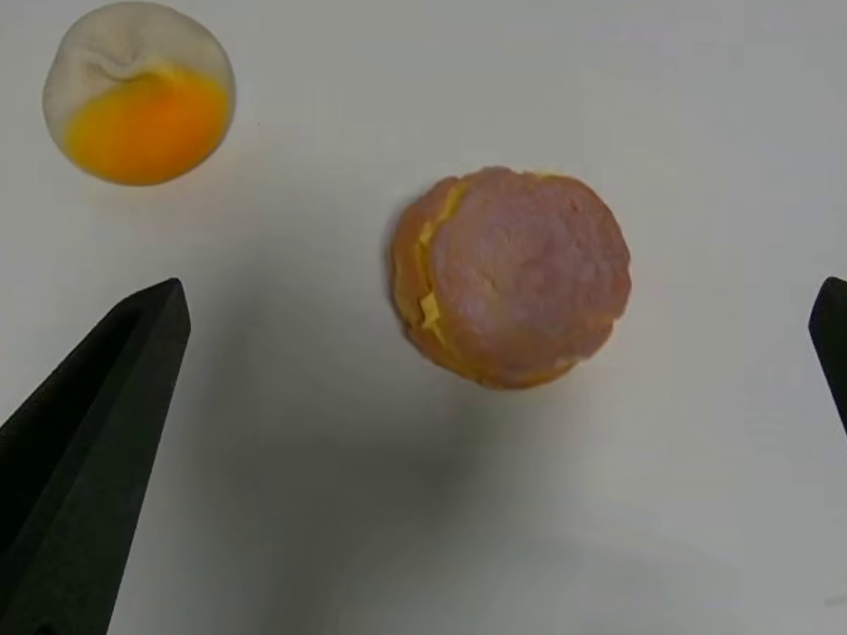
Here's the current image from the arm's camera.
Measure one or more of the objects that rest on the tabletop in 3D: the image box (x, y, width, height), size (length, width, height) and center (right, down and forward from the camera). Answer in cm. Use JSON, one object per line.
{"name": "round ham cheese stack", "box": [391, 167, 240, 223], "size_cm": [7.2, 5.9, 5.7], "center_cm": [2.5, -0.7, 26.8]}
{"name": "translucent orange squishy ball", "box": [43, 3, 191, 183], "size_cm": [6.1, 6.1, 3.5], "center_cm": [-10.2, -7.7, 30.3]}

